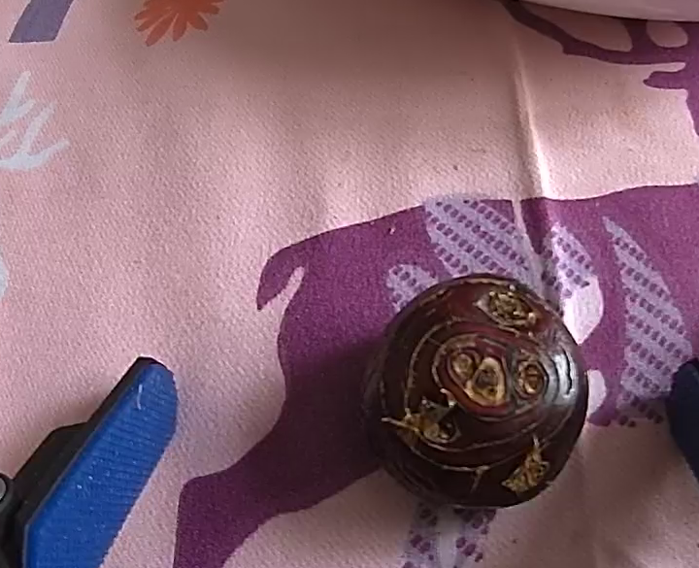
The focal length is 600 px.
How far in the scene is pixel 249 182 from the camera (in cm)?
14.4

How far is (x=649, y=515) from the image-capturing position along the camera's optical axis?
9.8 cm

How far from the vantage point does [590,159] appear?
137mm

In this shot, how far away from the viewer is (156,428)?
0.110m

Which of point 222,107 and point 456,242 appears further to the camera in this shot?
point 222,107

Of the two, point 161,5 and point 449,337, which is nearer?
point 449,337

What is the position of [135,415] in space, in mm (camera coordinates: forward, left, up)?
(102, 39, -24)

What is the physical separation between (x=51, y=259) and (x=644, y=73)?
0.170m

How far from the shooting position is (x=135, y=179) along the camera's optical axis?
14.8cm

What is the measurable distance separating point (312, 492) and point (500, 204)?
0.076 metres

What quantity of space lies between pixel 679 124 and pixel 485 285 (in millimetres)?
85

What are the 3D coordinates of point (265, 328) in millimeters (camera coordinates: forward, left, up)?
(126, 18, -10)

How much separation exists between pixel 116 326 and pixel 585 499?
105 millimetres

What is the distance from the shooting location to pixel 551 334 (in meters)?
0.098

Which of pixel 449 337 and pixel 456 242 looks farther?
pixel 456 242

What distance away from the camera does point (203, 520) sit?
0.355 ft

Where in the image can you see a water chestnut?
(474, 388)

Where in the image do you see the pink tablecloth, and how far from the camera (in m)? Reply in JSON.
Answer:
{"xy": [255, 162], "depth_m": 0.147}

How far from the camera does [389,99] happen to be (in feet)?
0.498
